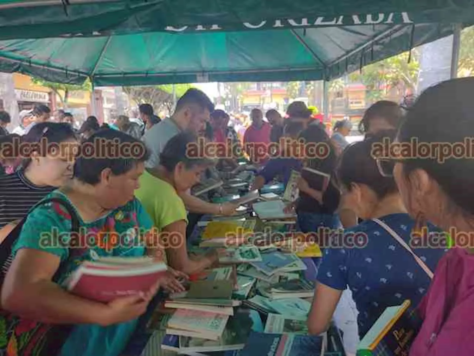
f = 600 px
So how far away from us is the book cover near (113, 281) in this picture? 133 centimeters, roughly.
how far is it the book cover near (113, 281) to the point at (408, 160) They're about 68 centimeters apart.
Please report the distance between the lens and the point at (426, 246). It's about 151 centimeters away.
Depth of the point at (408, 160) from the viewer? The point at (408, 160) sits about 114 centimeters away.
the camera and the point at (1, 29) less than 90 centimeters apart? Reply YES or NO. NO
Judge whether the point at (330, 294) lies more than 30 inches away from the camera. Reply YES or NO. YES
